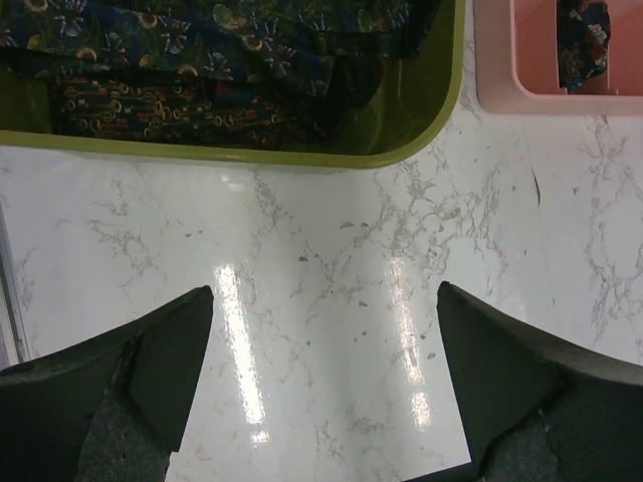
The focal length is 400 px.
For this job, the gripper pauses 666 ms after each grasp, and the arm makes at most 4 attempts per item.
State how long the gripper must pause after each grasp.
The gripper must pause for 666 ms after each grasp.
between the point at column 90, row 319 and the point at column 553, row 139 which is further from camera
The point at column 553, row 139 is the more distant one.
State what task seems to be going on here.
Sorting patterned fabric items
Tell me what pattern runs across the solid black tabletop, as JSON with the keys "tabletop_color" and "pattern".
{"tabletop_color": "white, not black", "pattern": "grey marble-like veins"}
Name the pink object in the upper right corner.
A plastic bin
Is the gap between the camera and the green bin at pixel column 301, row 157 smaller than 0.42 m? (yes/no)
yes
